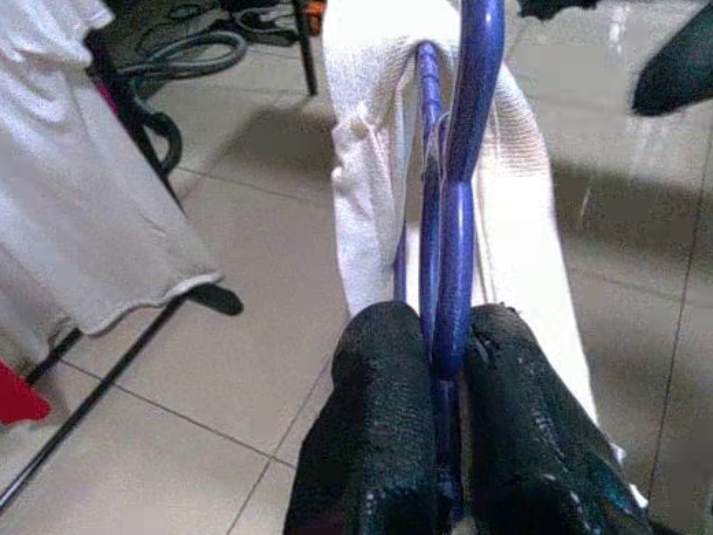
Measured from the camera, the farther of the surface at (95, 342) and the blue bar @ (458, 191) is the surface at (95, 342).
The distance between the lens and the surface at (141, 397) is 0.987 m.
The surface at (660, 372) appears at a camera distance of 0.900 m.
Looking through the camera, the surface at (639, 80) is about 0.125 m away.
The depth of the surface at (690, 394) is 0.867 m.
